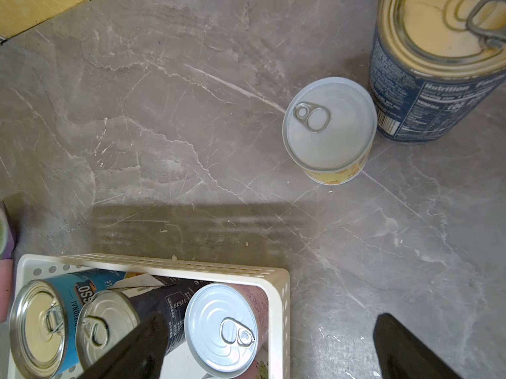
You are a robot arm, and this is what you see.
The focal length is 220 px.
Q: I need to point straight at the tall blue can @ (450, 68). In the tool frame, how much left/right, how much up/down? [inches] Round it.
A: Aligning the claw with the tall blue can @ (450, 68) in the gripper's frame takes 4 in right and 4 in up.
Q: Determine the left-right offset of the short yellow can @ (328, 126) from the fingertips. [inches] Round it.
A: Roughly 2 in right for the short yellow can @ (328, 126).
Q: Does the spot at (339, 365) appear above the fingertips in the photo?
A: No.
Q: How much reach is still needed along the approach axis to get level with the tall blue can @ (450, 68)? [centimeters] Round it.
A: Approximately 7 cm.
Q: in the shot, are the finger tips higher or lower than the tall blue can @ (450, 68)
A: The finger tips are lower in the shot.
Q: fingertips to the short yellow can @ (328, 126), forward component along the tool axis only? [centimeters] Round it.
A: Roughly 13 cm ahead of the tips.
